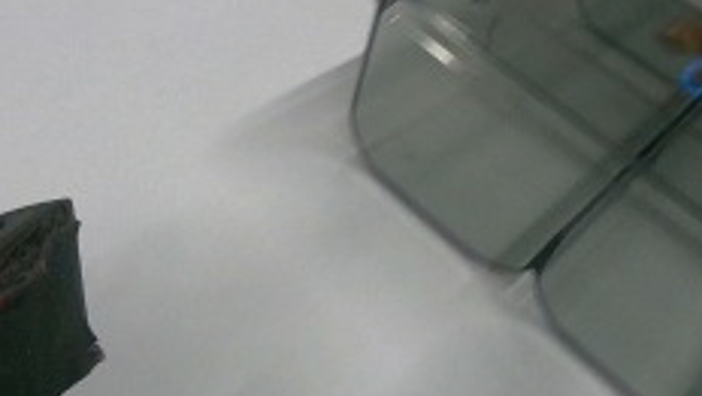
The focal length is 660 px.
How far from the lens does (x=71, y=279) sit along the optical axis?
8.2 centimetres

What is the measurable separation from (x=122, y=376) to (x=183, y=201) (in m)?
0.045

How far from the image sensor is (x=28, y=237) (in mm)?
76

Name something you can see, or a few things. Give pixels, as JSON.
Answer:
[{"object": "blue ring", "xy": [697, 77]}]

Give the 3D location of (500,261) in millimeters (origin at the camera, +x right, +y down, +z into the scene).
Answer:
(36, 15, 159)

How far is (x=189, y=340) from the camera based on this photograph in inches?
5.22

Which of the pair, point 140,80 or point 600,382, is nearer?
point 600,382

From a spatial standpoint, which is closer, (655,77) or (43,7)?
(43,7)

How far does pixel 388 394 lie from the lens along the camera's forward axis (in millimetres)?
134

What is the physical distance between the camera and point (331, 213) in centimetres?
16.1

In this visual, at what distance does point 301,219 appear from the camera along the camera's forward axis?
0.158m

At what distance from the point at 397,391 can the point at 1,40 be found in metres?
0.138

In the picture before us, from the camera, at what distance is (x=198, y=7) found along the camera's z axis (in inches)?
7.92

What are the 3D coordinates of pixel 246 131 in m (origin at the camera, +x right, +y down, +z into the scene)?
(-0.028, -0.017, 0.173)

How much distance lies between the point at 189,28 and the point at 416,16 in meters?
0.083

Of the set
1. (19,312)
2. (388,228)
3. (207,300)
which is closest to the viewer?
(19,312)

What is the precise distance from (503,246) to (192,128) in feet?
0.276

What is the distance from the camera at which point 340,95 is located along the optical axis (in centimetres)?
18.9
